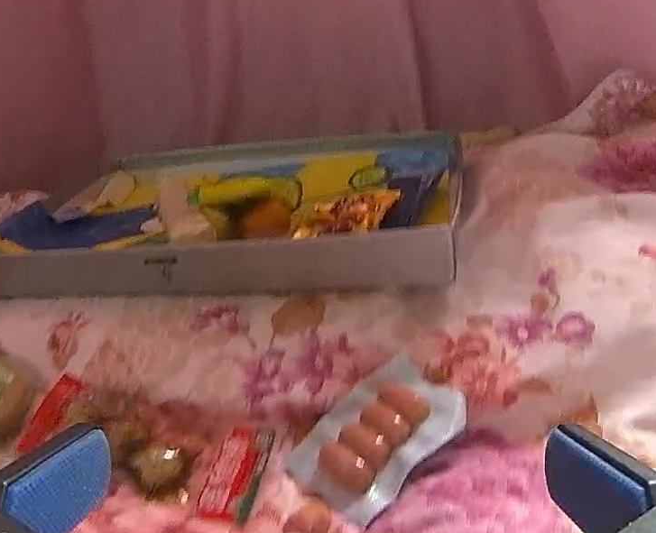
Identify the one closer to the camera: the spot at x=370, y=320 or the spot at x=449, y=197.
the spot at x=370, y=320
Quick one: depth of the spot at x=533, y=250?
426 millimetres
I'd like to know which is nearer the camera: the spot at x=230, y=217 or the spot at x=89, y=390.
the spot at x=89, y=390
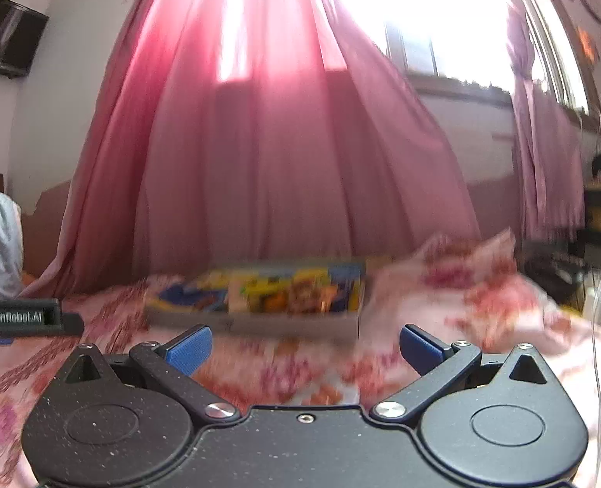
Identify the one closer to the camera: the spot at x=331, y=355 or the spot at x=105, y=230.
the spot at x=331, y=355
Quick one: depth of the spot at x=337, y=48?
673 millimetres
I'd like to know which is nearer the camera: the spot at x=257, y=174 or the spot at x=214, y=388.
the spot at x=214, y=388
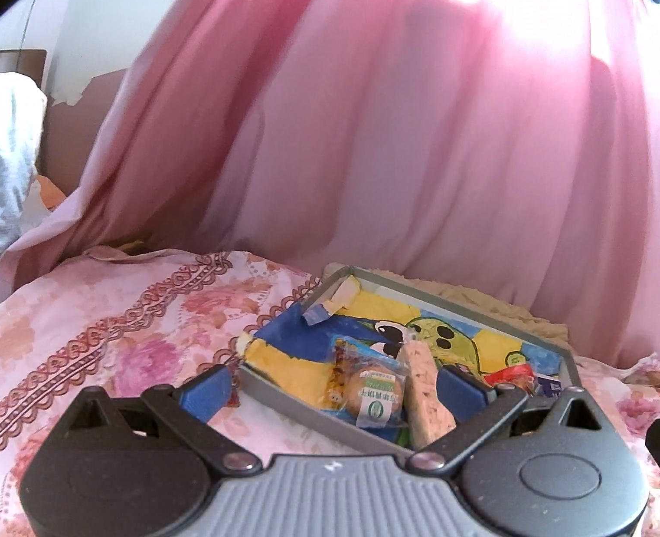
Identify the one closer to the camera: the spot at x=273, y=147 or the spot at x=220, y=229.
the spot at x=273, y=147
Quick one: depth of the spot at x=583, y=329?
457 millimetres
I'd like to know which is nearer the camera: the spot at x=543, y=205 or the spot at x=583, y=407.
the spot at x=583, y=407
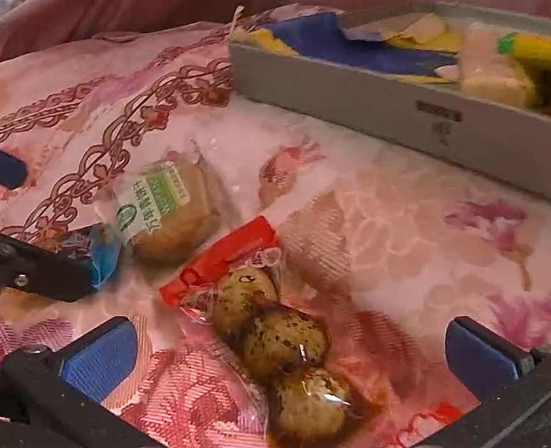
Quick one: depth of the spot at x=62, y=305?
216 millimetres
